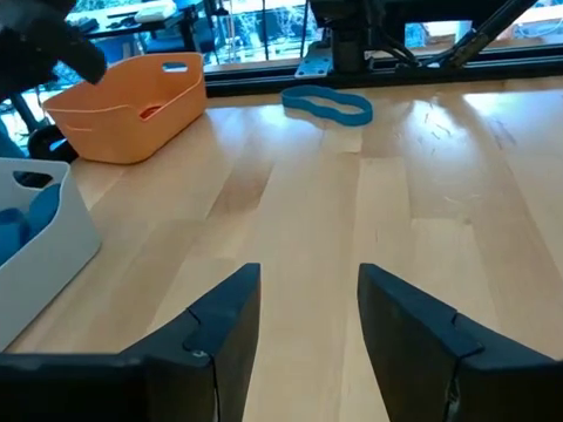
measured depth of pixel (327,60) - 24 in
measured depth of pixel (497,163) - 14 in
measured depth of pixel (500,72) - 20 in
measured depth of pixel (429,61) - 21 in
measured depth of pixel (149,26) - 67 in
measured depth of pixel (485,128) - 17 in
